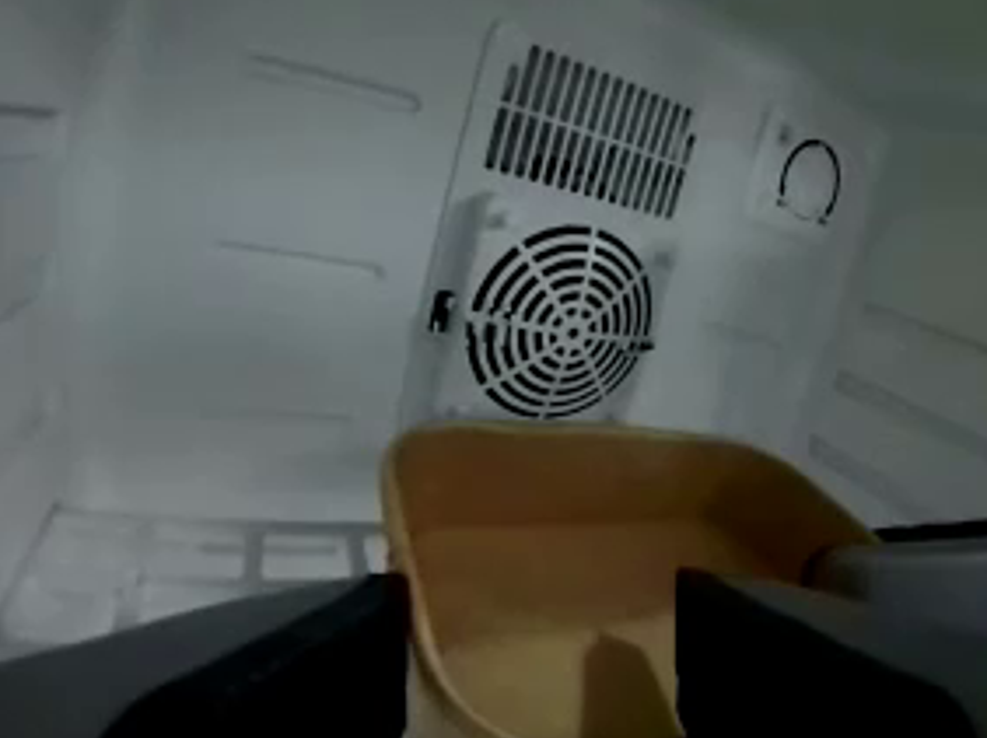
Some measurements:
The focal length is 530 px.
The breadth of the round vent at column 565, row 309 is about 0.076 m.
From the look of it, the round vent at column 565, row 309 is 0.196 m from the camera.
